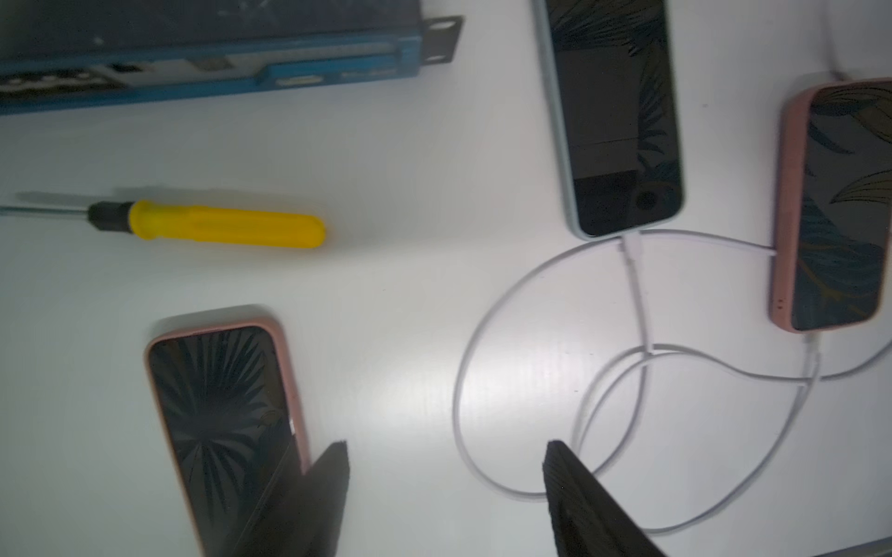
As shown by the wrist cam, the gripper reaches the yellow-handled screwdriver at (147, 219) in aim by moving up.
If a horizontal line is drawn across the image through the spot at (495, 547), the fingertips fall above it.
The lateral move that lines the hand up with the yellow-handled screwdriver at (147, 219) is 152 millimeters to the left.
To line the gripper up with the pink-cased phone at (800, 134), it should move 222 millimeters to the right and 75 millimeters up.
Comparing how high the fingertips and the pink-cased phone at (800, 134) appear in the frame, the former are lower.
